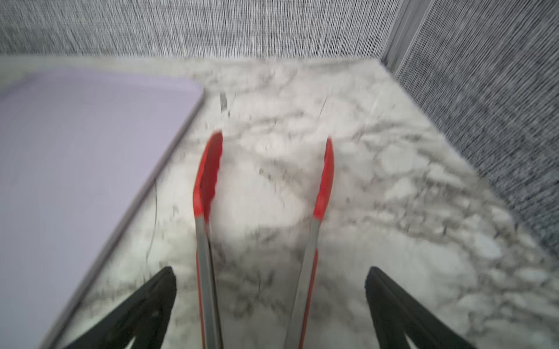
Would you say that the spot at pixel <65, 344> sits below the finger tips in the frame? yes
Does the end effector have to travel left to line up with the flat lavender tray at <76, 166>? yes
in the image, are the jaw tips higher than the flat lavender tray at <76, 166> no
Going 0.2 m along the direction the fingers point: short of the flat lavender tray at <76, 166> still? no
